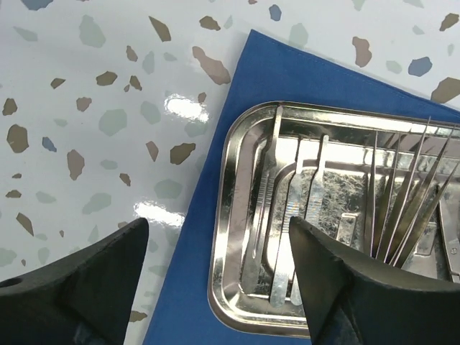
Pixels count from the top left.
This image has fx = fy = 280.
the cloth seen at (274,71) less than 15 cm from the end effector fingertips -> Yes
The tray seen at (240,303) left of the gripper? -> No
How far into the scene is the tray, counting from the camera? Reply in plain English. -> Somewhere near 21.2 cm.
